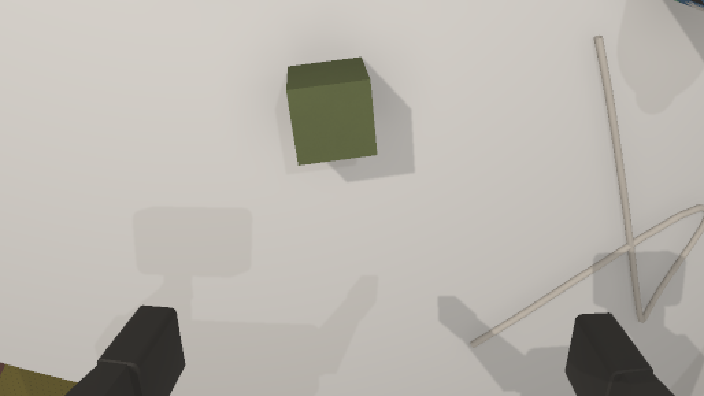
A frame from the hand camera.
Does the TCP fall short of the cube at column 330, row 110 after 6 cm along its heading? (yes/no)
yes

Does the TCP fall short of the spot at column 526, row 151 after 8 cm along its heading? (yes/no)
yes

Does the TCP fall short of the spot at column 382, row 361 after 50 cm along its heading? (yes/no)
no

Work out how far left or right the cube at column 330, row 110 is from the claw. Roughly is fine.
left by 0.02 m

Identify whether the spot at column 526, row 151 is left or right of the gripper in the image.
right

